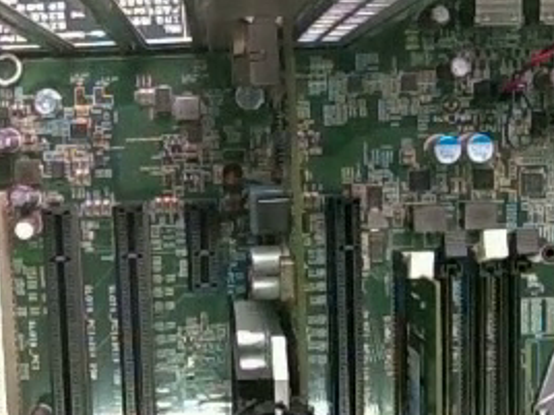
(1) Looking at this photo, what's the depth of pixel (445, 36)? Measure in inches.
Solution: 9.4
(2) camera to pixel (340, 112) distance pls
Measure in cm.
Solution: 23.9
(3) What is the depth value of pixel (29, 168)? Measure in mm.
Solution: 233
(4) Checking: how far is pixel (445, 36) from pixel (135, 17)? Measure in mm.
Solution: 104
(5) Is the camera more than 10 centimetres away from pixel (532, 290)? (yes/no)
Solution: Yes
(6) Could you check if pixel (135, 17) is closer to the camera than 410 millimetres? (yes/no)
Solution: Yes
